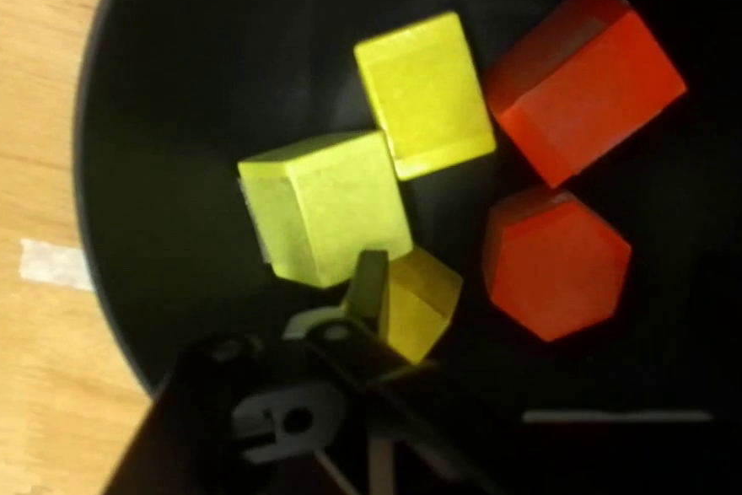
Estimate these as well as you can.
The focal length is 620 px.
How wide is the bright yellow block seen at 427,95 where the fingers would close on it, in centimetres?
2.9 cm
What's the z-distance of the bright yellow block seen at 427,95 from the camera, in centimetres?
16.1 cm
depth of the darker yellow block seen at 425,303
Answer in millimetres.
168 mm
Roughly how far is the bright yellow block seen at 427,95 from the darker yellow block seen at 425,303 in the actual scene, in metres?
0.056 m
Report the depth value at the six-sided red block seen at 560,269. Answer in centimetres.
16.7 cm
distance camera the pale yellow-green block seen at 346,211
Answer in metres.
0.161 m
